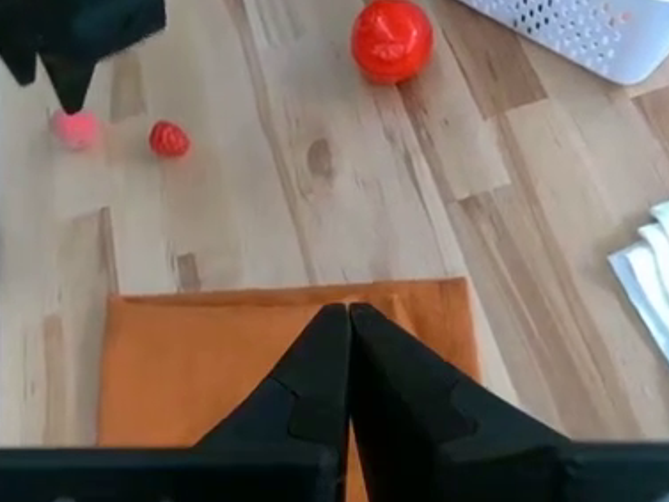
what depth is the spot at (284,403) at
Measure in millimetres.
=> Approximately 67 millimetres.
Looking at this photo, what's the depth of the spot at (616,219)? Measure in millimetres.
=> 343 millimetres from the camera.
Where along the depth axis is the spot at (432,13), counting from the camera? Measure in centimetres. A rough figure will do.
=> Close to 42 centimetres.
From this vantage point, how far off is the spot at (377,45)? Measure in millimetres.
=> The camera is 372 millimetres from the spot at (377,45).
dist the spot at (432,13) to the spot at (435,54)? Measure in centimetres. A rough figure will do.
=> It comes to 4 centimetres.
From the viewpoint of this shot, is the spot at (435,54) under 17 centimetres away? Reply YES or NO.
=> NO
